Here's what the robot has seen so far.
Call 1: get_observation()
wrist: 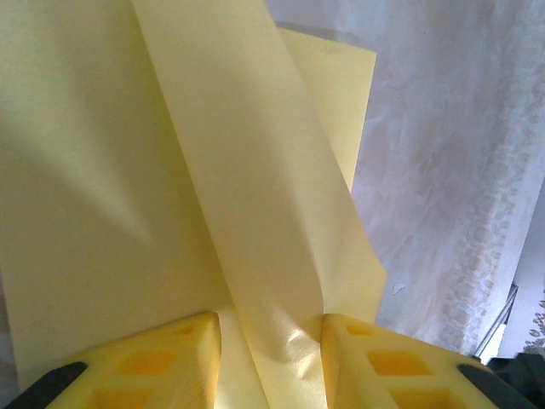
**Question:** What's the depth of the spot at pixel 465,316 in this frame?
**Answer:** ~13.2 in

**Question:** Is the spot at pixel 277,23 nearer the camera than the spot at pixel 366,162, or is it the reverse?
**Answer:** the spot at pixel 277,23

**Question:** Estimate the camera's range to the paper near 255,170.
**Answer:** ~3.4 in

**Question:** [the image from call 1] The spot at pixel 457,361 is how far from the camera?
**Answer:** ~2.6 in

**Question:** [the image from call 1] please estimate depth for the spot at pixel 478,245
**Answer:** ~11.6 in

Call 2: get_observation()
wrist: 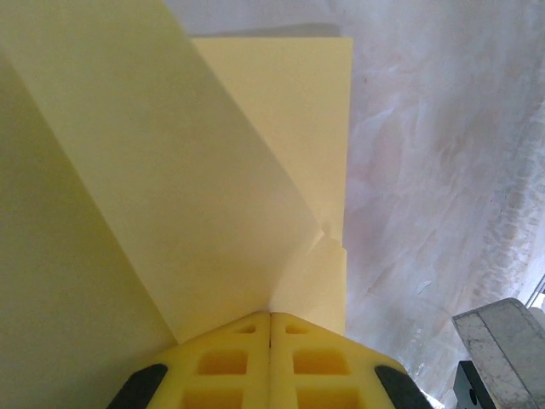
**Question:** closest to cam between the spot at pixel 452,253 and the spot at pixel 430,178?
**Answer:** the spot at pixel 430,178

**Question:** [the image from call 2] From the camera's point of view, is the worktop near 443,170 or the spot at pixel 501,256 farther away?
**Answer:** the spot at pixel 501,256

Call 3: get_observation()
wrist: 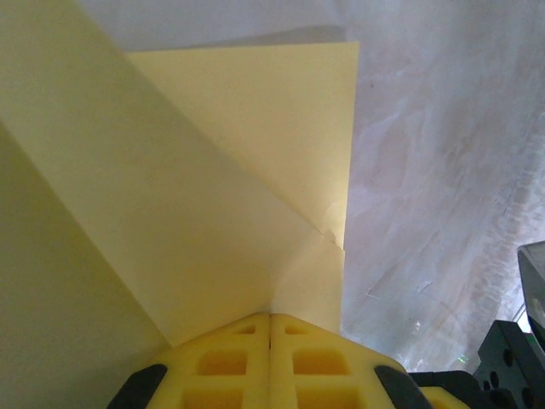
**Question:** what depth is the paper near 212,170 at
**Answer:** ~2.7 in

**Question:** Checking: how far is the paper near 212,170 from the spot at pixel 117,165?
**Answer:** ~0.7 in

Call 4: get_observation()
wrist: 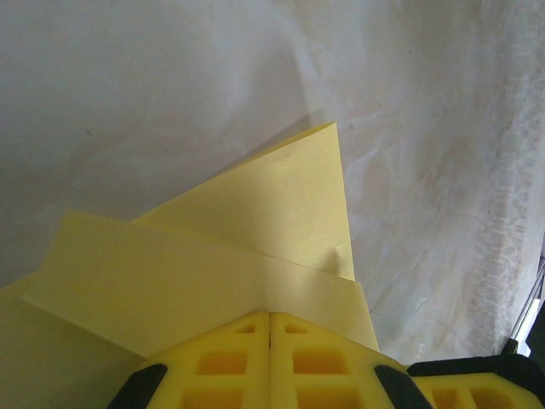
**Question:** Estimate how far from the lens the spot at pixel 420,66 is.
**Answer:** ~5.3 in

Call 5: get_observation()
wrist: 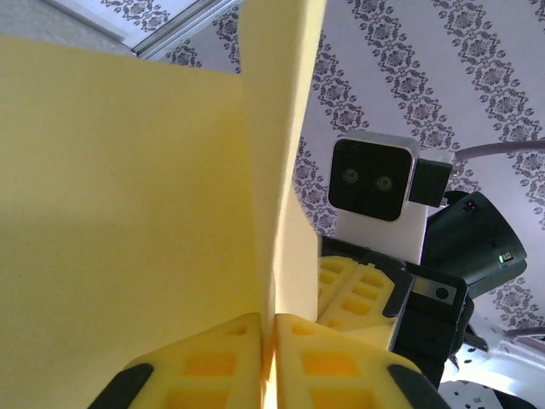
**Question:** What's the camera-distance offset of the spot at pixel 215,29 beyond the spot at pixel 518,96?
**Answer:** ~5.3 in

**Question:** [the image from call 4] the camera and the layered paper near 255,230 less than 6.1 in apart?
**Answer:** yes

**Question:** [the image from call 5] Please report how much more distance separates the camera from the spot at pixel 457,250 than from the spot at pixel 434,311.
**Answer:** ~2.1 in

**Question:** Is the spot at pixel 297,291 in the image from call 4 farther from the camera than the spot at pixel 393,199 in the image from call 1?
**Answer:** no

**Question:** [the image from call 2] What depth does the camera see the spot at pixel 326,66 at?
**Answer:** ~3.3 in

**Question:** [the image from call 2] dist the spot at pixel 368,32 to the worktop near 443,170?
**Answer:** ~3.2 in

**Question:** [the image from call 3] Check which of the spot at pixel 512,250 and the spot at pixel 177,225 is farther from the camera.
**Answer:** the spot at pixel 512,250

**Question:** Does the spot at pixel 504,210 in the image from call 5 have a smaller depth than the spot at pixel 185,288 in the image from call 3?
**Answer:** no

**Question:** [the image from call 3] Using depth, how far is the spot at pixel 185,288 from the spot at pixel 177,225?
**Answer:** ~0.6 in

